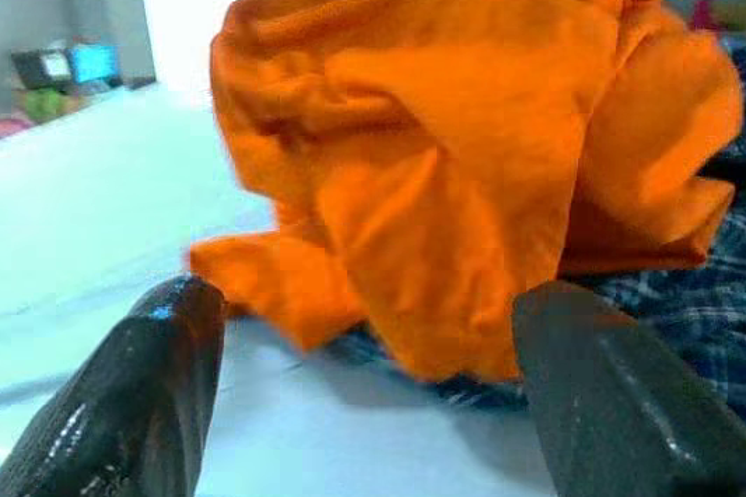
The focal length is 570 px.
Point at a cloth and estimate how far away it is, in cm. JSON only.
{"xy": [462, 130], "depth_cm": 13.5}
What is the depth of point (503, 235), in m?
0.134
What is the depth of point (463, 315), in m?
0.141
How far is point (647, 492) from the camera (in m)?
0.061
